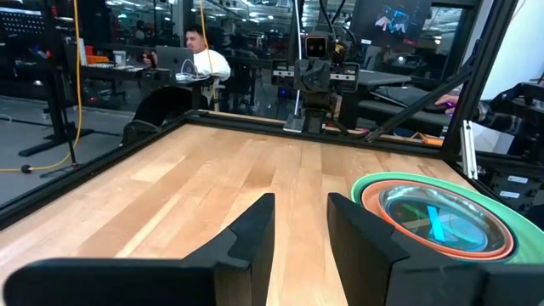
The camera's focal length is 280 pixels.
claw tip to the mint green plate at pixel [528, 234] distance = 44.7 cm
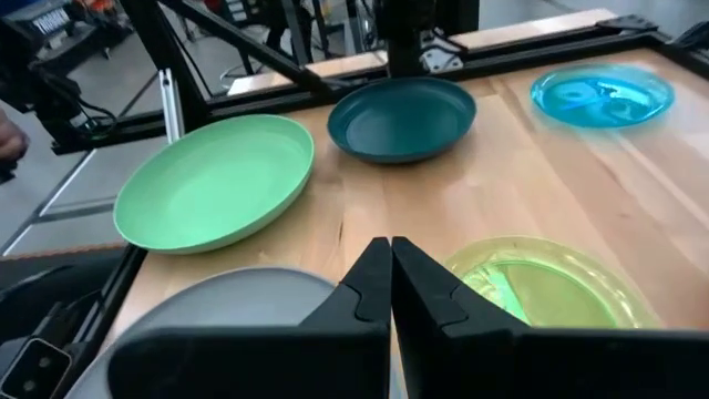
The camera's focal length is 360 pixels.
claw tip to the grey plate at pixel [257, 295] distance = 24.7 cm
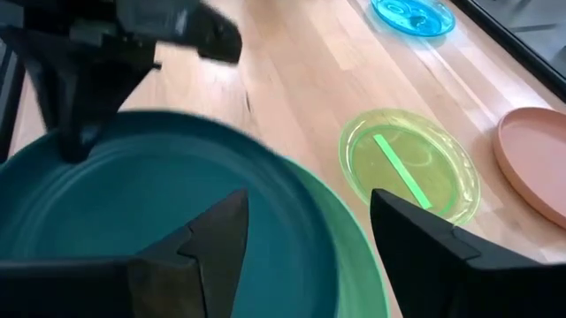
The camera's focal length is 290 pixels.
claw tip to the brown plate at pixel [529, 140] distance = 41.9 cm
